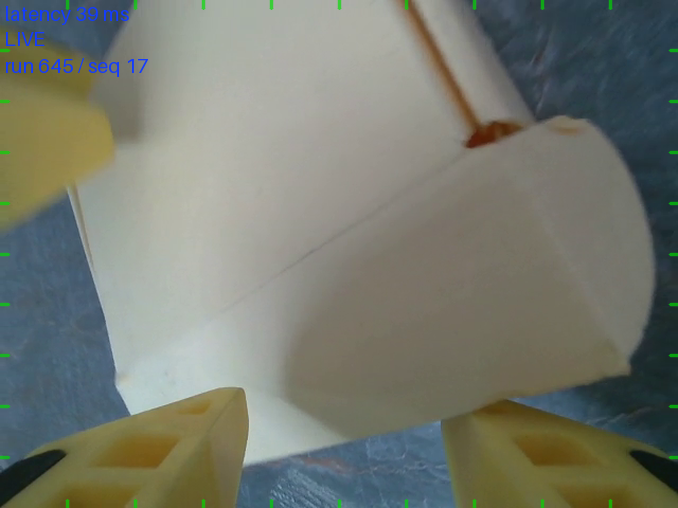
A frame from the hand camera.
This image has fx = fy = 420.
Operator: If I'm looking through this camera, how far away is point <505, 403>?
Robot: 8.1 cm
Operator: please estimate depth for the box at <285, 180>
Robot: 9.8 cm
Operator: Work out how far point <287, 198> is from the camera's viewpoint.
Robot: 9.7 cm
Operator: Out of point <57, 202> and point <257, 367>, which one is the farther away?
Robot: point <57, 202>
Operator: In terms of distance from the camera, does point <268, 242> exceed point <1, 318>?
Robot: no
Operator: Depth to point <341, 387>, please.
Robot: 9.0 cm
